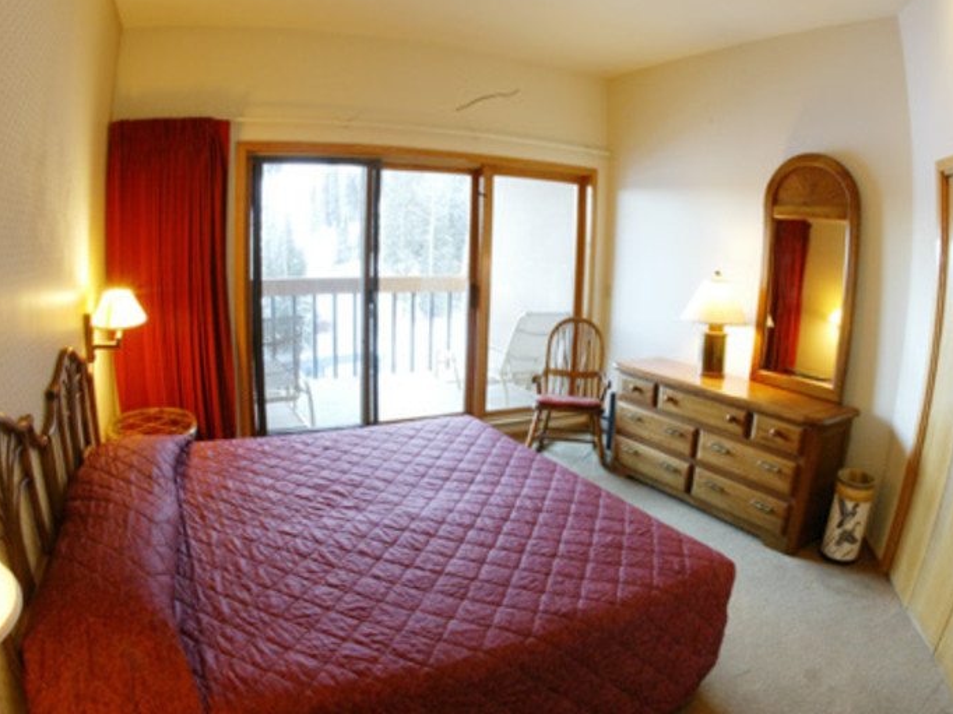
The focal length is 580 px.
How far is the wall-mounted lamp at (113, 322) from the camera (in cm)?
253.3
